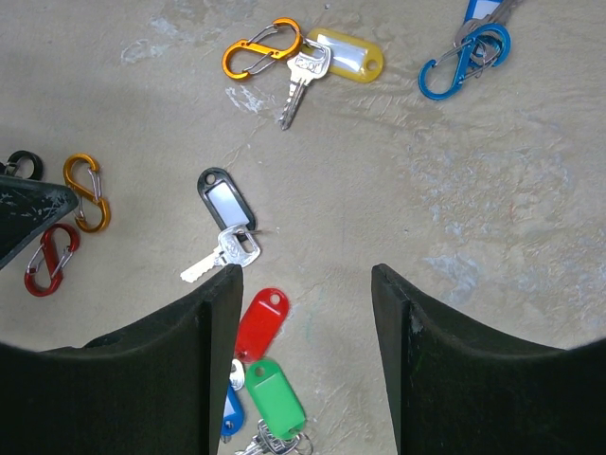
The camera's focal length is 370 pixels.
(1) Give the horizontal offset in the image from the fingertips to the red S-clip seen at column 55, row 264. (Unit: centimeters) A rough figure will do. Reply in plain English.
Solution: Lining my fingers up with the red S-clip seen at column 55, row 264 takes a sideways move of 16 centimetres to the left.
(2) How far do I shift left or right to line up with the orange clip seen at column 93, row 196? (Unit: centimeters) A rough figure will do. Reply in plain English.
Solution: Taken left-right from the claw, the orange clip seen at column 93, row 196 is located 14 centimetres to the left.
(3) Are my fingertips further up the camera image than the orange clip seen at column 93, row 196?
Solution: No.
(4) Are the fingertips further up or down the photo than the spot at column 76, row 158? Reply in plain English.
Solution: The fingertips are further down in the photo.
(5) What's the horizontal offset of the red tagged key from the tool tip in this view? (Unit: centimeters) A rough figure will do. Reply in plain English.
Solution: The sideways correction needed to align the end effector with the red tagged key is 3 centimetres to the left.
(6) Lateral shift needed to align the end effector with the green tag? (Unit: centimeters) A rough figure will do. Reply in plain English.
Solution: Measured left/right from the fingertips, the green tag sits 2 centimetres to the left.
